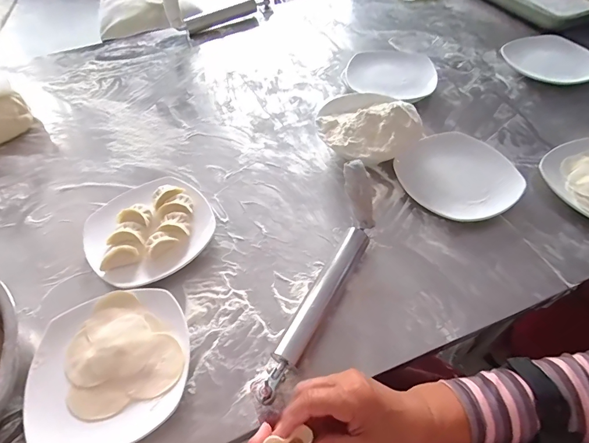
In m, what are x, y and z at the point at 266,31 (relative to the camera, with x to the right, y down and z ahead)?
(-0.074, -0.508, 0.980)

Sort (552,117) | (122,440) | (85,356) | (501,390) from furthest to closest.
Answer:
(552,117), (85,356), (122,440), (501,390)

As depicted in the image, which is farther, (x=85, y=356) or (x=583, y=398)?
(x=85, y=356)

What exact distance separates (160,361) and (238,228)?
21.3cm

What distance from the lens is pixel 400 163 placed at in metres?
0.58

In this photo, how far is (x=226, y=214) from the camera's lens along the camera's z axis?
1.891 feet

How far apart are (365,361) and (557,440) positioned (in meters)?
0.20

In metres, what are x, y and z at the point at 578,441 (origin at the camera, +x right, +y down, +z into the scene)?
(0.239, 0.185, 0.307)

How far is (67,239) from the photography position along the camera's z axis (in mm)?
555

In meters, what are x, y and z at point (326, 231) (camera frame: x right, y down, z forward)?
(0.048, 0.015, 0.551)

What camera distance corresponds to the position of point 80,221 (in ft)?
1.89

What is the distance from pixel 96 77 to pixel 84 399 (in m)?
0.73

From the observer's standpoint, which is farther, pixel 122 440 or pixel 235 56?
pixel 235 56

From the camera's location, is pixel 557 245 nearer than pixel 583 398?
No

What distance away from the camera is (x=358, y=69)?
78.6cm

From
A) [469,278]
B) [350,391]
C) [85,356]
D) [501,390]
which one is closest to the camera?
[350,391]

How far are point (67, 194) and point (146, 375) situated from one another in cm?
36.7

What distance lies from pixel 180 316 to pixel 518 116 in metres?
0.70

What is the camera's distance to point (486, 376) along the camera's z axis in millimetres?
347

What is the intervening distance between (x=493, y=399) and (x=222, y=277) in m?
0.34

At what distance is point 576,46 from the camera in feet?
2.71

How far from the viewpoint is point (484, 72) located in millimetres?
810

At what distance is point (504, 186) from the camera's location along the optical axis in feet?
1.90
